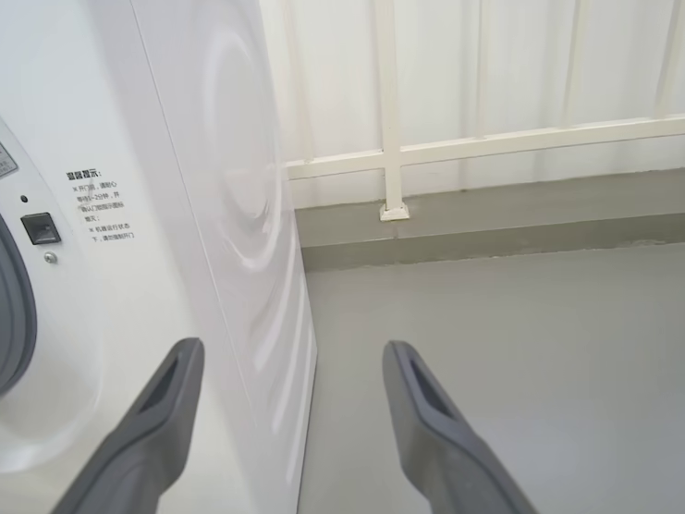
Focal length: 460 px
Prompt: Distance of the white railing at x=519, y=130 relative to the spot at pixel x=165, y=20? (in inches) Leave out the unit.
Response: 37.1

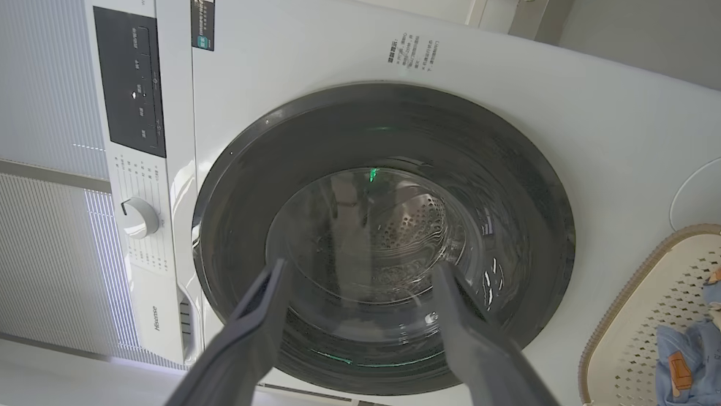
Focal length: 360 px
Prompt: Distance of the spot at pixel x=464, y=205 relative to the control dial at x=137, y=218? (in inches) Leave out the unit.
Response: 15.3

